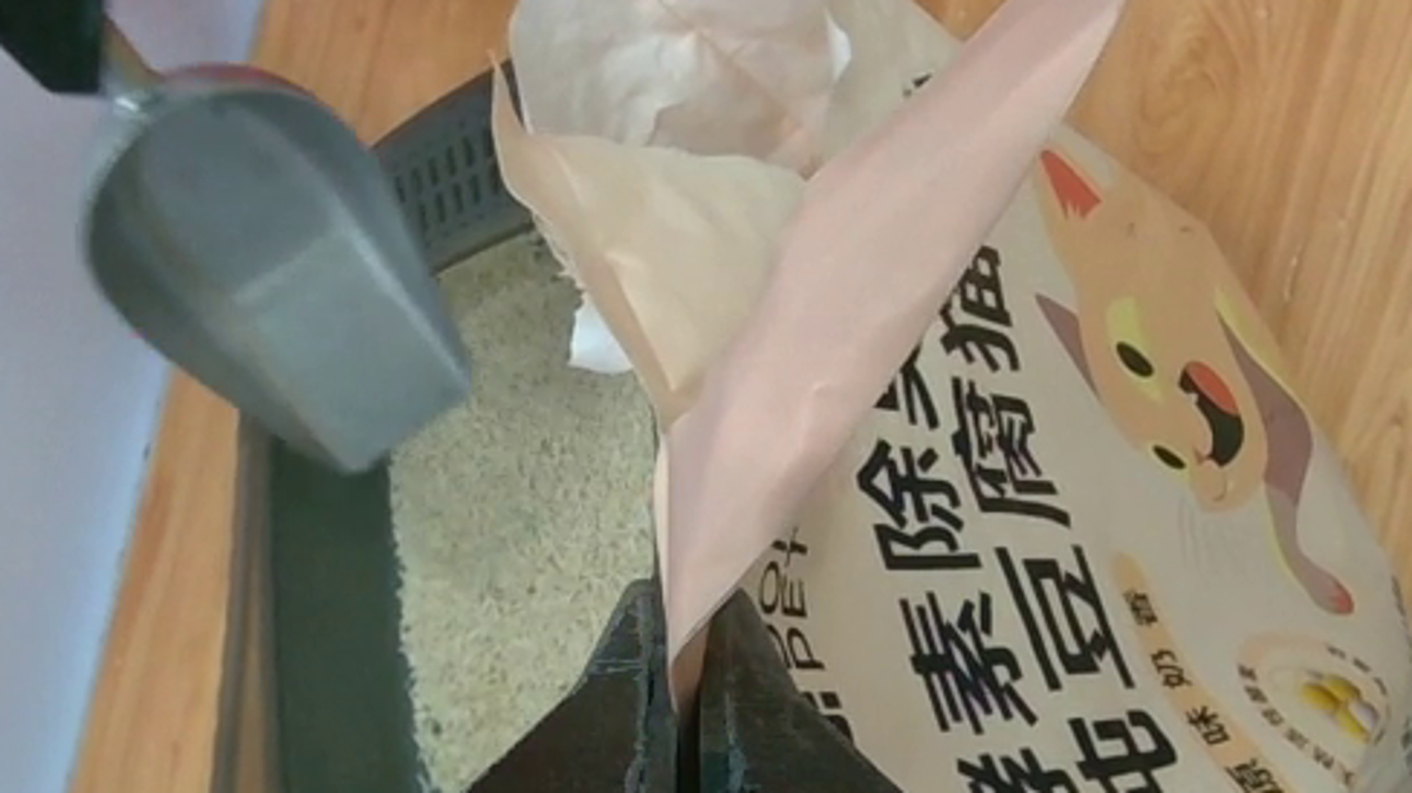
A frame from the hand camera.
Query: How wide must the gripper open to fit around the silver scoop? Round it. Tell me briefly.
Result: 8 centimetres or so.
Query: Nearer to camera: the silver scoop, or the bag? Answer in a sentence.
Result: The bag is closer to the camera.
